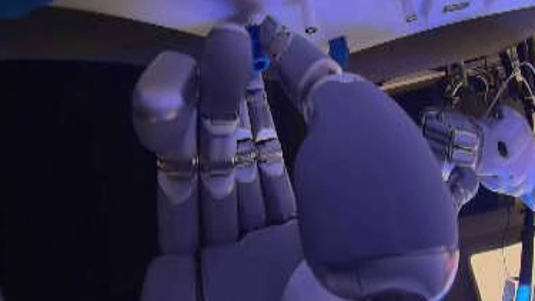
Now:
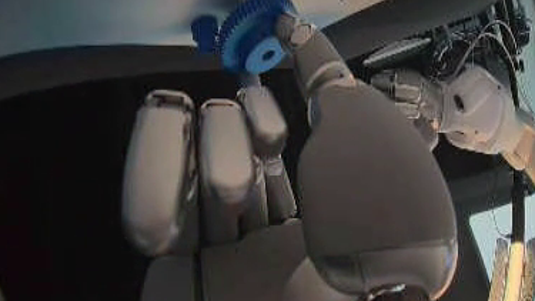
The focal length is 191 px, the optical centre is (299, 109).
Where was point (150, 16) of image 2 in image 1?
out of view
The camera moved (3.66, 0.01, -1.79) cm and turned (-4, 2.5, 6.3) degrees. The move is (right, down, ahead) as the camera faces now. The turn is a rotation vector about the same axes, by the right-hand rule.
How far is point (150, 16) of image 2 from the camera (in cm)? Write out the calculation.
Same point in image 1: out of view, so can't triangulate
Estimated depth ≈ 9.9 cm
